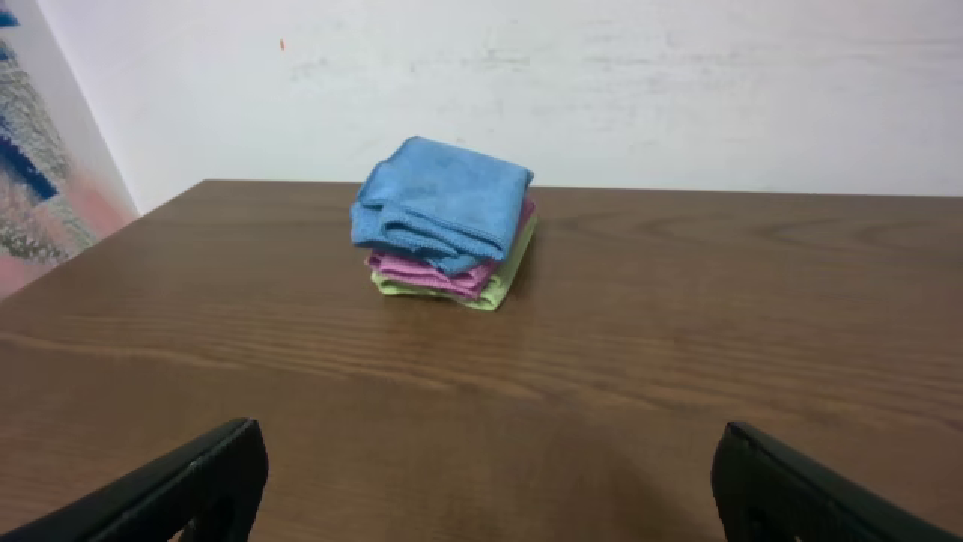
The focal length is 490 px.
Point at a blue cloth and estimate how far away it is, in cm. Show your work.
Pixel: (437, 210)
Endpoints: (364, 182), (514, 230)
Apparent size = √((514 − 364)² + (230 − 182)²) = 157 px
True size ≈ 12.8 cm
Depth = focal length × true size / apparent size = 490 × 12.8 / 157 = 39.9 cm
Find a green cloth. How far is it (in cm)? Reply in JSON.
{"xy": [489, 300], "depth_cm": 40.1}
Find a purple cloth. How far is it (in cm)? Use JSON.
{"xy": [399, 268], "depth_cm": 39.3}
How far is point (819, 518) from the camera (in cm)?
6.6
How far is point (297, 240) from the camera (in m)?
0.534
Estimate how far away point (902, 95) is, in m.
0.523
